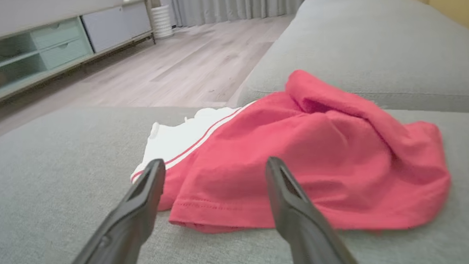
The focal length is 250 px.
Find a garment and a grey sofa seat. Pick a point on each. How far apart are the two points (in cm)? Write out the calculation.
Garment: pixel (365, 161), depth: about 20.4 cm
Grey sofa seat: pixel (373, 41), depth: about 58.4 cm
Difference in the image plane: about 36.5 cm
Depth difference = 58.4 - 20.4 = 38.0 cm
Distance = sqrt(difference in the image plane^2 + depth difference^2) = sqrt(36.5^2 + 38.0^2) = 52.7 cm
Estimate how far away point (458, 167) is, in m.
0.217
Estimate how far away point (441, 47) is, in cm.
52.5
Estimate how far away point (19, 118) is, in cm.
164.2
